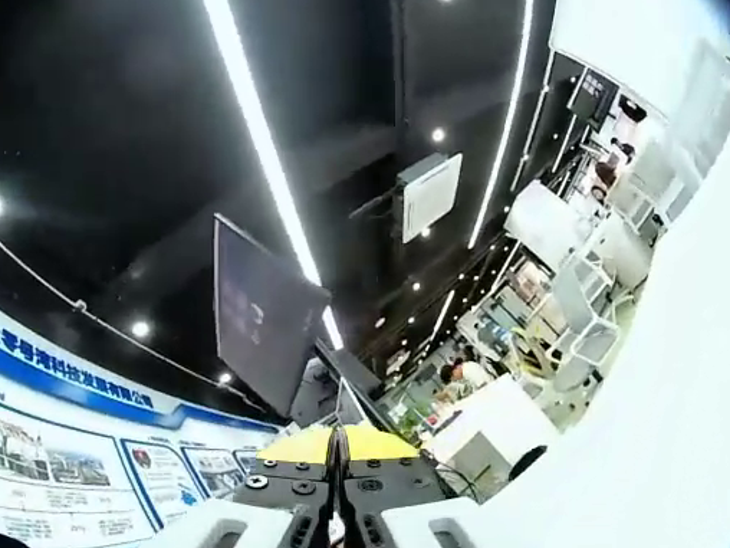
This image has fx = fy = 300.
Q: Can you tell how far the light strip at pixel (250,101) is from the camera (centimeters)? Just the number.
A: 139.1
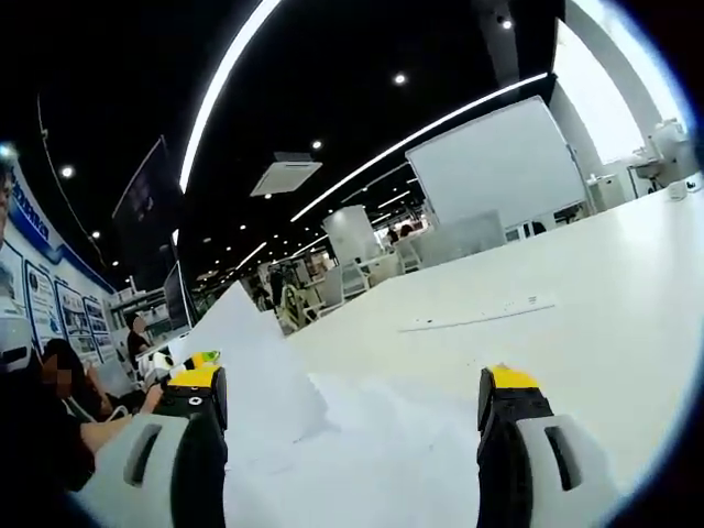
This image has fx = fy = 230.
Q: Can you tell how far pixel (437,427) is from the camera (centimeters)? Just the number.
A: 16.0
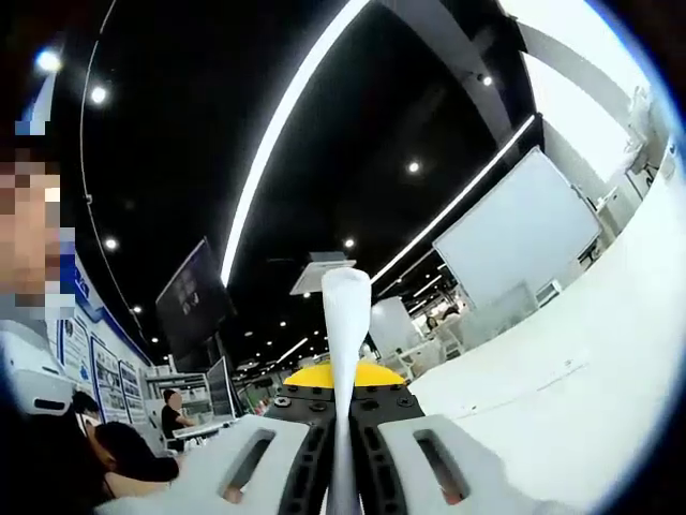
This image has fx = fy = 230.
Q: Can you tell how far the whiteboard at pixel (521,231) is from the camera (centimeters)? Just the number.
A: 89.1
